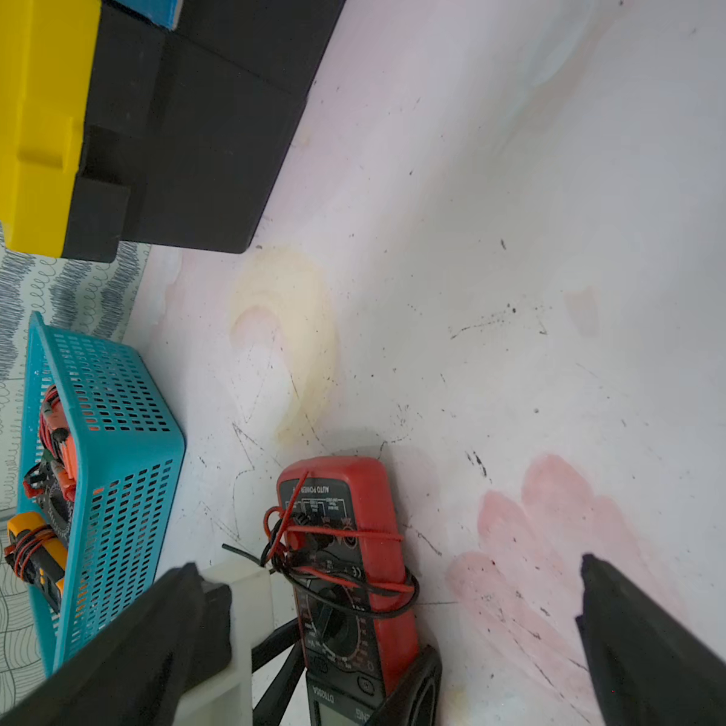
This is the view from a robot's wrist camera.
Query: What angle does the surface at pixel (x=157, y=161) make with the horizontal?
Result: approximately 80°
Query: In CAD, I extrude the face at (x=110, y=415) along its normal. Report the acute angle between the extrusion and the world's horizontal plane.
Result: approximately 15°
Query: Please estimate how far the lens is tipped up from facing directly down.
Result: approximately 44°
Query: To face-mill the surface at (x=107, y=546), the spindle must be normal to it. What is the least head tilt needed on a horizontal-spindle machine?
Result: approximately 12°
